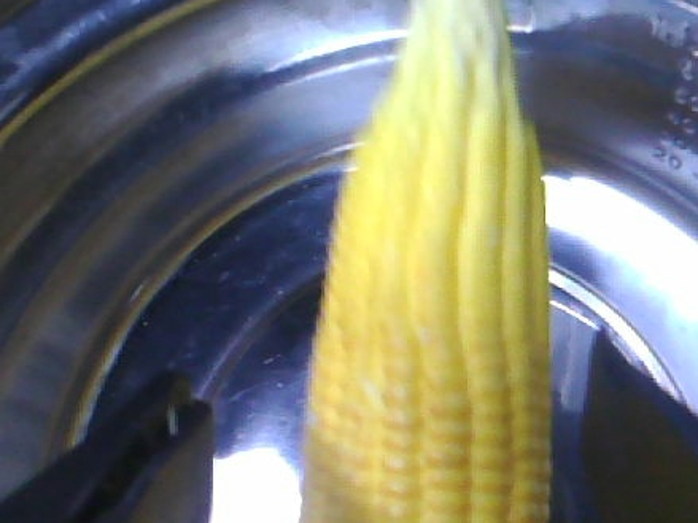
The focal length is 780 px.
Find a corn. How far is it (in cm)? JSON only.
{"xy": [430, 433], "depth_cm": 11.5}
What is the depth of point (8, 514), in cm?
7.7
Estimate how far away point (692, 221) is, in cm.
17.6
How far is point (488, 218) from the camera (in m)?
0.123
